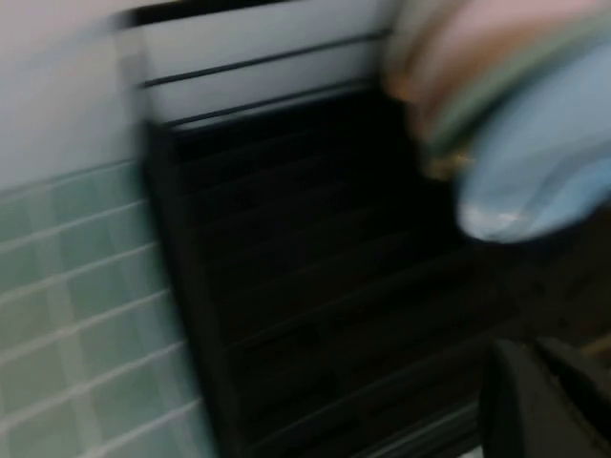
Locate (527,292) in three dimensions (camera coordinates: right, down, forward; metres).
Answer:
(0.167, 0.041, 0.426)

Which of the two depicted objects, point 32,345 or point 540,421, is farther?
point 32,345

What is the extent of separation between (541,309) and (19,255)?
37.1cm

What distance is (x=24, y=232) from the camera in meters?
0.417

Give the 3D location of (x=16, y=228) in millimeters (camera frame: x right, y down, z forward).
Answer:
(-202, -6, 418)

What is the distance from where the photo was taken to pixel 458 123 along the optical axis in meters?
0.342

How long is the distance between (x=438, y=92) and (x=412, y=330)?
0.158 metres

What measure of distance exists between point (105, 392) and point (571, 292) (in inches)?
13.14

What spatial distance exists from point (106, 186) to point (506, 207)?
11.54 inches

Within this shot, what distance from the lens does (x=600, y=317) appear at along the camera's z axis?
42.6cm

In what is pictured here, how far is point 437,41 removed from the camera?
14.46 inches

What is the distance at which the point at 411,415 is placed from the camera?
0.358 meters

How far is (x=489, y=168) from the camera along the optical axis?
335 mm

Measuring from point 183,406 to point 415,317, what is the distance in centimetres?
16.5

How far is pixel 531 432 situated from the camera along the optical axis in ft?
0.260

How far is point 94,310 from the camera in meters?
0.388

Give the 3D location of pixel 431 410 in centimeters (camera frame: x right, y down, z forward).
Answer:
(8.2, 10.9, 36.2)

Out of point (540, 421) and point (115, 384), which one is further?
point (115, 384)

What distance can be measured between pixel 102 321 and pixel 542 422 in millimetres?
345

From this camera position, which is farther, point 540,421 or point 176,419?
point 176,419

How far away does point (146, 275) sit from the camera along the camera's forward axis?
1.337 feet
